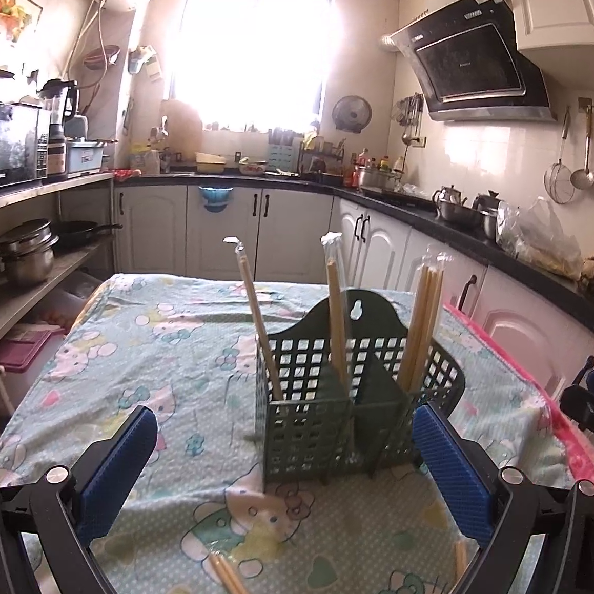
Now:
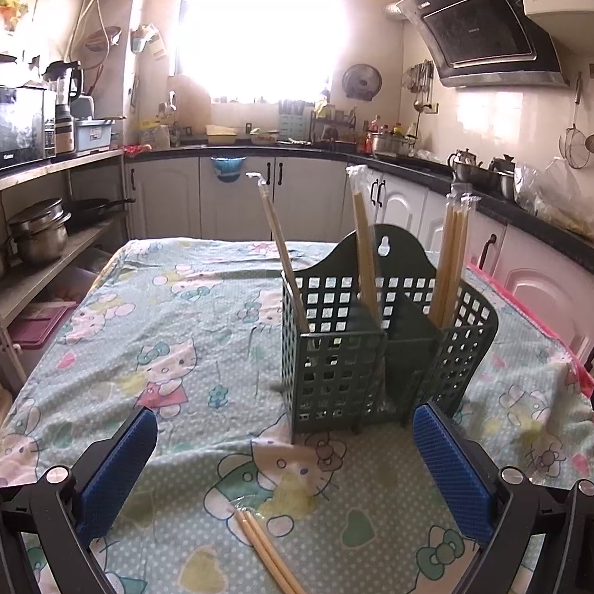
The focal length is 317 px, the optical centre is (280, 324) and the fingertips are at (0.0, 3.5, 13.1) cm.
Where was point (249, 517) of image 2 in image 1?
[222, 560]
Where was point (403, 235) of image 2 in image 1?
[375, 298]
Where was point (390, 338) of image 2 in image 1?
[357, 401]
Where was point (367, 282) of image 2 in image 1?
[337, 347]
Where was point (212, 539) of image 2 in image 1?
[188, 578]
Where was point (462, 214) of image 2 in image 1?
[437, 274]
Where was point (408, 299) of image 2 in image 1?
[378, 359]
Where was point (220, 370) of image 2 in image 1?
[197, 419]
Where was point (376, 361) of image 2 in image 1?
[342, 423]
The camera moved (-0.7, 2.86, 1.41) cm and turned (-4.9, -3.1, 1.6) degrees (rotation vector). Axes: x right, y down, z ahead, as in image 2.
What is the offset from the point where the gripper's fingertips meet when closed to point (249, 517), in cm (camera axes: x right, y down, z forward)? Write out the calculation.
Same point in image 1: (222, 560)
Lens distortion: too large to triangulate
Depth by eye: about 19.1 cm
Right of the camera: about -2.2 cm
Down from the camera: about 13.5 cm
Offset = (right, down, depth) - fingertips = (-2.2, 13.5, 19.1) - (0.0, 3.5, 13.1) = (-2.2, 10.0, 6.0) cm
If I closed now, would that point be between the fingertips? no
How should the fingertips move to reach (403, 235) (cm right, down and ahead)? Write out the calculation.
Same point in image 1: (375, 298)
Lens distortion: too large to triangulate
Depth by eye: about 25.0 cm
Right of the camera: about 10.5 cm
Down from the camera: about -7.7 cm
Offset = (right, down, depth) - fingertips = (10.5, -7.7, 25.0) - (0.0, 3.5, 13.1) = (10.5, -11.2, 11.9) cm
If I closed now, would that point be between the fingertips? no
